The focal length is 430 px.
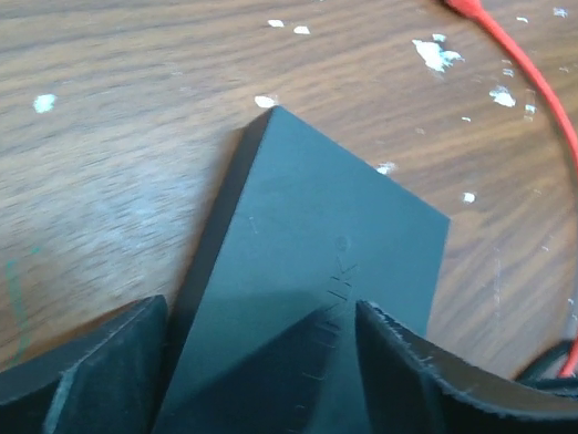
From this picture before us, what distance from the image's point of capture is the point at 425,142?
0.765 feet

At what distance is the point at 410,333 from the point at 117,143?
11.4 cm

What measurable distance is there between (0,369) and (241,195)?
0.296 feet

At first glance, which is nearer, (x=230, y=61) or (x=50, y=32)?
(x=50, y=32)

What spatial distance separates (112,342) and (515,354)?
0.239 meters

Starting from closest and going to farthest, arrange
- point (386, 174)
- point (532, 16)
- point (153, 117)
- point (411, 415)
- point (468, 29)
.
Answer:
point (411, 415), point (153, 117), point (386, 174), point (468, 29), point (532, 16)

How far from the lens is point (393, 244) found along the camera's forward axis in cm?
17.6

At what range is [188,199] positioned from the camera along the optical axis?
0.162 m

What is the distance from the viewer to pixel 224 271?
5.39 inches

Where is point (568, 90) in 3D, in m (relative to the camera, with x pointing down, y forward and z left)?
(-0.093, 0.322, -0.206)

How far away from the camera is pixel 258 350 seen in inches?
5.46

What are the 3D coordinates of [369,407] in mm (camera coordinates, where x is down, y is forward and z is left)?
(53, 118, -22)

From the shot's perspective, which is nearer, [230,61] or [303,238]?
[303,238]

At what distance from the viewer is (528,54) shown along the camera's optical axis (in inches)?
11.77

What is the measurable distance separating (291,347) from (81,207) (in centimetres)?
8.4

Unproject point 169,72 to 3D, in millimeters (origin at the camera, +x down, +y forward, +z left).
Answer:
(-54, 164, 45)

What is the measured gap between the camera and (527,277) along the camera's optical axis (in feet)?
0.877

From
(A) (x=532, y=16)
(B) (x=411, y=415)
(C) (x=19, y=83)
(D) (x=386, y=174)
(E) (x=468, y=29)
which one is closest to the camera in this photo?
(B) (x=411, y=415)

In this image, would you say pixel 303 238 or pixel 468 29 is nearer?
pixel 303 238

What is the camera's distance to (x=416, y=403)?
0.261ft

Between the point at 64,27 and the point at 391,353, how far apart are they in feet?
0.482

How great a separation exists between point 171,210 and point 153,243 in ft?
0.044

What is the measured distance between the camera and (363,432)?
0.508 feet
